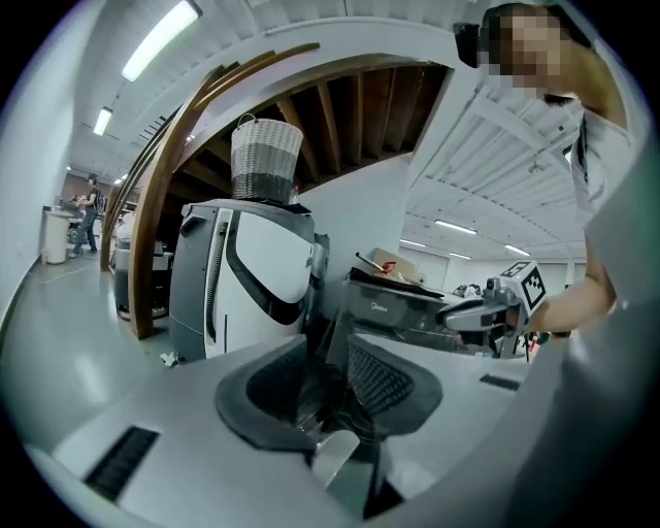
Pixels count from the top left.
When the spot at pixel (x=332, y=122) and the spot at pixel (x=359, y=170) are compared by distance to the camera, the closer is the spot at pixel (x=332, y=122).
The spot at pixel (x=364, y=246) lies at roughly 1.89 m from the camera.
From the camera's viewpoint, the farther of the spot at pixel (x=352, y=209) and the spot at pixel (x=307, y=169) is the spot at pixel (x=352, y=209).
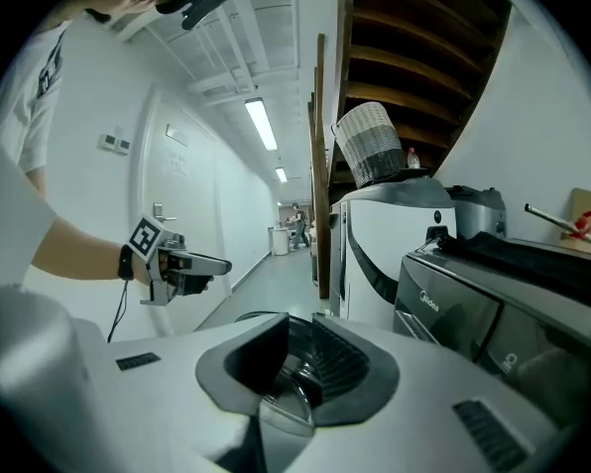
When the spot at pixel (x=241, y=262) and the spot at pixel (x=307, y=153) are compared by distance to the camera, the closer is the spot at pixel (x=241, y=262).
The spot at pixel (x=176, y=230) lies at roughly 1.07 m from the camera.
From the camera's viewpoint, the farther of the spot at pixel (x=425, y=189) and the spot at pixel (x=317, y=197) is the spot at pixel (x=317, y=197).
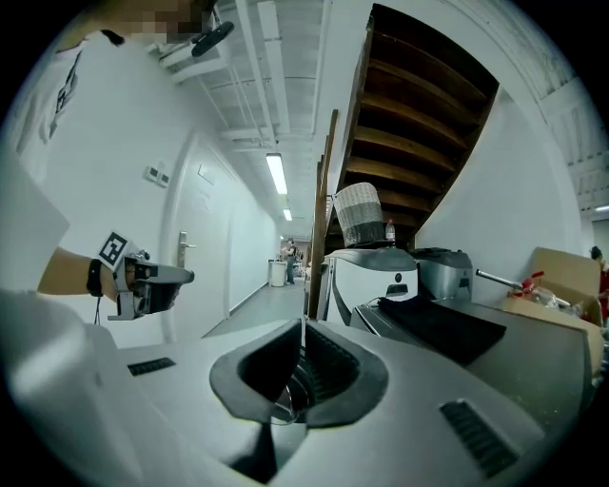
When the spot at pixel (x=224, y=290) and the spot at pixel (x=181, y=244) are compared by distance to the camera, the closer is the spot at pixel (x=181, y=244).
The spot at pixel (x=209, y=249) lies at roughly 1.47 m from the camera.
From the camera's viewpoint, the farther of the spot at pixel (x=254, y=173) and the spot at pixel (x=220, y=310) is the spot at pixel (x=254, y=173).
